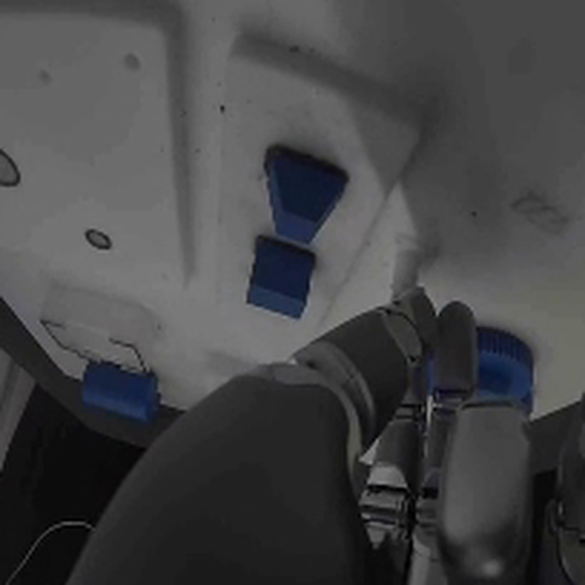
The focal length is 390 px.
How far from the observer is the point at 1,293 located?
0.876ft

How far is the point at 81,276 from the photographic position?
0.720ft

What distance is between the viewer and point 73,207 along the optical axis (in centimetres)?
15.6

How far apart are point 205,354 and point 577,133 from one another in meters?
0.24

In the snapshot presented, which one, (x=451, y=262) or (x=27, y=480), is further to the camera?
(x=27, y=480)

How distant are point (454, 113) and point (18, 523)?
233.1cm

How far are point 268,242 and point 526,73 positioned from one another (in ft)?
0.31

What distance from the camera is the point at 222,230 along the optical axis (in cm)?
15.0

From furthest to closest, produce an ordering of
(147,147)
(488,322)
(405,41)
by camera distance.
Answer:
(488,322) > (147,147) > (405,41)

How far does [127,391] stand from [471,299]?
0.27m

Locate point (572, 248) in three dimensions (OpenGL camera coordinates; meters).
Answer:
(0.097, 0.018, -0.119)

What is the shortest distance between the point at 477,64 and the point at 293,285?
0.273 ft

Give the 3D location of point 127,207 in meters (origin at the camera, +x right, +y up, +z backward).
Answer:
(-0.065, 0.029, -0.151)

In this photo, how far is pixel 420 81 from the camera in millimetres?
99

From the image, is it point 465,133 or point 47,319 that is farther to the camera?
point 47,319

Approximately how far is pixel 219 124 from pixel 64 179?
68 millimetres

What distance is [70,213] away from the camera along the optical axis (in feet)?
0.53

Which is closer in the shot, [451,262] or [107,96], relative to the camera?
[107,96]

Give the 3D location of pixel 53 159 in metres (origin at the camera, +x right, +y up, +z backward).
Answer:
(-0.089, 0.045, -0.134)

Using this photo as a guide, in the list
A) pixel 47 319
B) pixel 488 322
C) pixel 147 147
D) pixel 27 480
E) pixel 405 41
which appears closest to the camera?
pixel 405 41

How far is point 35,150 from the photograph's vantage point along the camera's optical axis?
132mm

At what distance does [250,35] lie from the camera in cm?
10.1

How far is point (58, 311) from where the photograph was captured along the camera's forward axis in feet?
0.75
